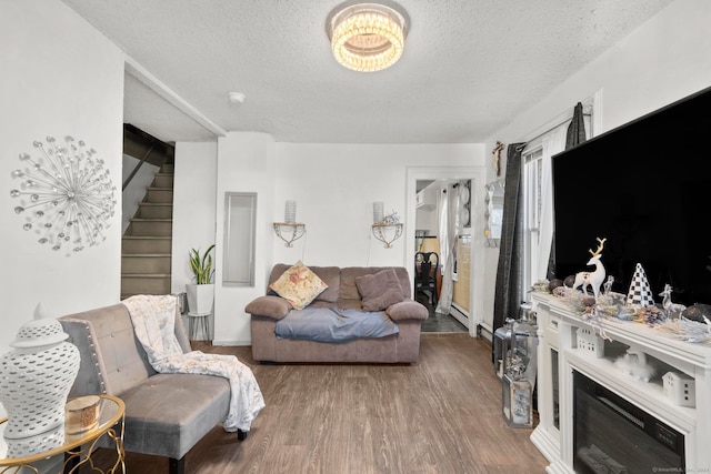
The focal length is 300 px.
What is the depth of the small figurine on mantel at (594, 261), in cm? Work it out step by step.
Edges: (605, 238), (584, 293)
Real size ≈ 30.2 cm
Apparent size = √((605 − 584)² + (293 − 238)²) = 59 px
Depth = focal length × real size ÷ apparent size = 300 × 30.2 ÷ 59 = 153.6 cm
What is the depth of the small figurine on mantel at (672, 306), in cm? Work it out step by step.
Edges: (662, 290), (681, 317)
Real size ≈ 12.9 cm
Apparent size = √((681 − 662)² + (317 − 290)²) = 33 px
Depth = focal length × real size ÷ apparent size = 300 × 12.9 ÷ 33 = 117.3 cm
